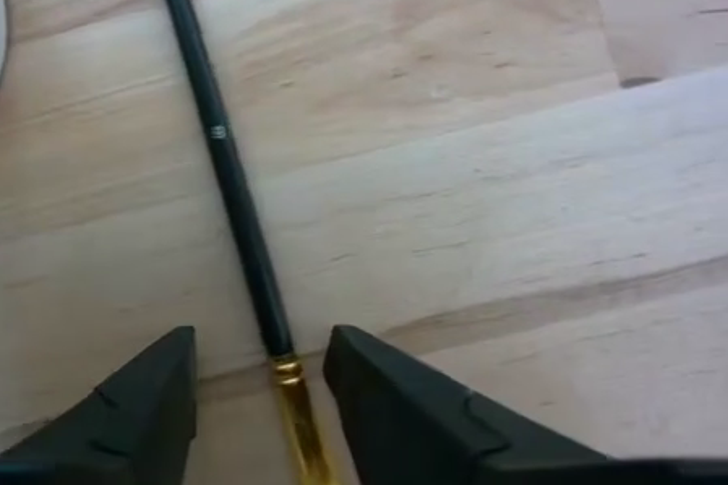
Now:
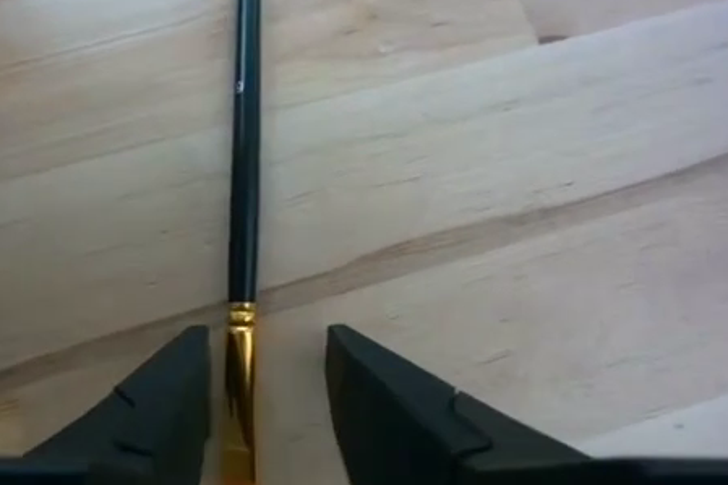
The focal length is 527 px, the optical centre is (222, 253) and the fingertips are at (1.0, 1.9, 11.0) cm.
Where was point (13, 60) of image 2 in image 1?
[44, 107]
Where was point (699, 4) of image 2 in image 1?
out of view
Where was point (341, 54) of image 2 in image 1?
[386, 100]
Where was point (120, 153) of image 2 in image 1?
[148, 208]
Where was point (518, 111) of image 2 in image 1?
[586, 168]
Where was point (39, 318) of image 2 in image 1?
[71, 374]
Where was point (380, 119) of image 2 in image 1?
[425, 176]
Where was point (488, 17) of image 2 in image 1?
[563, 55]
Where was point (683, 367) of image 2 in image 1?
out of view
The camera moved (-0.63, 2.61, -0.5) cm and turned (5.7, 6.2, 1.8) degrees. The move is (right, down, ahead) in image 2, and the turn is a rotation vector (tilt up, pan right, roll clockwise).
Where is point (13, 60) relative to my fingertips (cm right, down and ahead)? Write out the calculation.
Same point in image 1: (44, 107)
Lens distortion: small
Corrected for the turn = (44, 107) rotated by (-5.7, -6.2, -1.8) degrees = (-21, 164)
Shift in y = 164 - 60 = 104 px
Pixels from centre = 164 - 253 = -89 px
Depth = (focal length * move down - pixels from centre * move ahead) / shift = (527 * 2.61 - (-89) * (-0.5)) / 104 = (1375.47 - 44.5) / 104 = 1330.97 / 104 = 12.8 cm
Right of the camera = (x - centre x) * depth / focal length = (13 - 222) * 12.8 / 527 = -5.1 cm
Down from the camera = (y - centre y) * depth / focal length = (60 - 253) * 12.8 / 527 = -4.7 cm
From the fingertips = (right, down, depth) - fingertips = (-5.1, -4.7, 12.8) - (1.0, 1.9, 11.0) = (-6.1, -6.6, 1.8) cm
Would closing now pinch that exact spot? no
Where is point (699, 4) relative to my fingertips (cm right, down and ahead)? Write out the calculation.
Same point in image 1: out of view, so can't triangulate
Depth by eye ~ 13.5 cm
Right of the camera ~ 12.4 cm
Down from the camera ~ -6.5 cm
From the fingertips = (right, down, depth) - fingertips = (12.4, -6.5, 13.5) - (1.0, 1.9, 11.0) = (11.4, -8.4, 2.5) cm
Would closing now pinch that exact spot? no
